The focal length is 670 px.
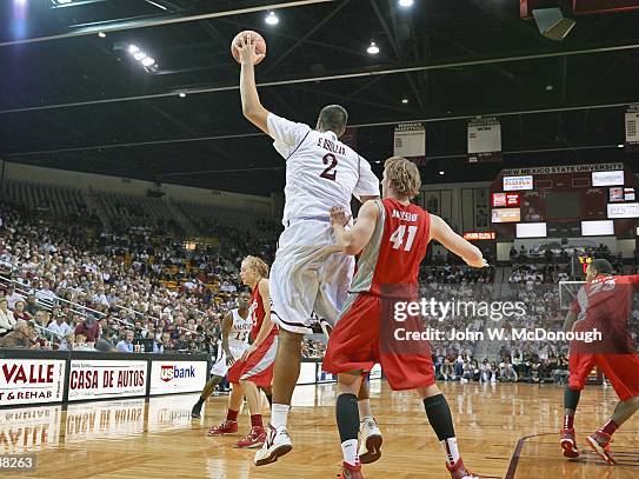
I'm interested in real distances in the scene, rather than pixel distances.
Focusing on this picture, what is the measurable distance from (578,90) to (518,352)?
30.8 feet

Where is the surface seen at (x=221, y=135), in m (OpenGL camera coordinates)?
(-2.97, 3.15, -20.31)

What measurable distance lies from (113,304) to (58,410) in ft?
29.6

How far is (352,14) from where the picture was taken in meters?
14.4

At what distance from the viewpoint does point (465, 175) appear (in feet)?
103

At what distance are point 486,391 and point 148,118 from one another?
1311cm

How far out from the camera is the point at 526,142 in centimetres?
2326

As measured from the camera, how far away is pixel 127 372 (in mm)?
12299

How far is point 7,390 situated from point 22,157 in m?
17.6

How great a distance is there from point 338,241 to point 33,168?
2536 cm

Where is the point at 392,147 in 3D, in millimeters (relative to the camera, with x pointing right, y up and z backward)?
(2760, 3471, -25330)

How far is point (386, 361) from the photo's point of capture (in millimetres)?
3508

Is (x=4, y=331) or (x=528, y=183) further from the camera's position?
(x=528, y=183)

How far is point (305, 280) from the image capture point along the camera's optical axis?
3.97 meters

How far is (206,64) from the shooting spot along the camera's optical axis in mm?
16421

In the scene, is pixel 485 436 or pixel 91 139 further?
pixel 91 139

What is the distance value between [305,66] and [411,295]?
514 inches

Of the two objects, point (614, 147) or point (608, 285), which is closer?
point (608, 285)

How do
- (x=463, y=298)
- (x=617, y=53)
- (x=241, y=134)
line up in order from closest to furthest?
(x=617, y=53) < (x=241, y=134) < (x=463, y=298)

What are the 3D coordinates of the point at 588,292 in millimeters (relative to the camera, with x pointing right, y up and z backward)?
(2254, -443, -5612)

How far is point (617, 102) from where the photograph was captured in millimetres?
16514

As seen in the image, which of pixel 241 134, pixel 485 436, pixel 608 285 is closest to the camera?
pixel 608 285

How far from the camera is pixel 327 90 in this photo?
60.5ft
